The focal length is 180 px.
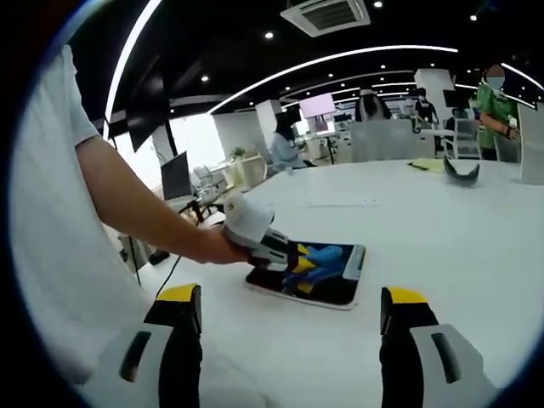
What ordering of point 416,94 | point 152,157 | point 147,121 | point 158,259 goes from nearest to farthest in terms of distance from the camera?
point 158,259 → point 147,121 → point 152,157 → point 416,94

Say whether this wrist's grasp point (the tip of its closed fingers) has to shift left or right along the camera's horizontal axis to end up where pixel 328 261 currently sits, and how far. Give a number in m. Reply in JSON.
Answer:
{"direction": "right", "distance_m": 0.073}

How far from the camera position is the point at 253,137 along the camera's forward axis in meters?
5.899

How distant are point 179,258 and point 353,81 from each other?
665.8cm

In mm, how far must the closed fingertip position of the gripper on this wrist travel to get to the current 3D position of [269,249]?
173

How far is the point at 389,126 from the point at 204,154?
475.5 centimetres

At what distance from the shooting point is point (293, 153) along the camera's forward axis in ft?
7.629

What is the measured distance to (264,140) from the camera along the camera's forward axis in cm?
624.8

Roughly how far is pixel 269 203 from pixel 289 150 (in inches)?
66.84

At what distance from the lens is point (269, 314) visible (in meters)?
0.265

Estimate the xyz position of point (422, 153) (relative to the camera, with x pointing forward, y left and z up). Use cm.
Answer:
(192.5, -197.3, 77.7)

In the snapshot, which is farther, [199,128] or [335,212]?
[199,128]

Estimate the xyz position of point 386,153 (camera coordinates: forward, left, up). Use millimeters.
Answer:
(1004, -669, 356)

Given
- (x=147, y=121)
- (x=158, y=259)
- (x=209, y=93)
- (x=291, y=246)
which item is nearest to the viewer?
(x=291, y=246)

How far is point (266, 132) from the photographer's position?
5598mm

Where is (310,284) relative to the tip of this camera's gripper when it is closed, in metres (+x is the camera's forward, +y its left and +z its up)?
(0.176, -0.036, -0.085)

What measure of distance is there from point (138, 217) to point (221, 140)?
546.8 centimetres

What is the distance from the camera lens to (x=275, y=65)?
3.174 metres

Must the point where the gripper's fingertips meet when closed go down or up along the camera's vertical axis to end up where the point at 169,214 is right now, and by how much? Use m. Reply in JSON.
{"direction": "up", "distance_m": 0.045}

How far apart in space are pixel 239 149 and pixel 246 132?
170.0cm

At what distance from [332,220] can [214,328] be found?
405 mm

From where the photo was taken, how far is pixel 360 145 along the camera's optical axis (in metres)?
1.085

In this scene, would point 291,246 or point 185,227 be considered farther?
point 291,246

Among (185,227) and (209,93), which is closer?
(185,227)

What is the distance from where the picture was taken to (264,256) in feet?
0.944

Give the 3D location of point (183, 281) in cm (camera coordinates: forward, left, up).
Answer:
(39.7, 27.3, -20.1)

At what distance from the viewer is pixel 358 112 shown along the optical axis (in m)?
2.031
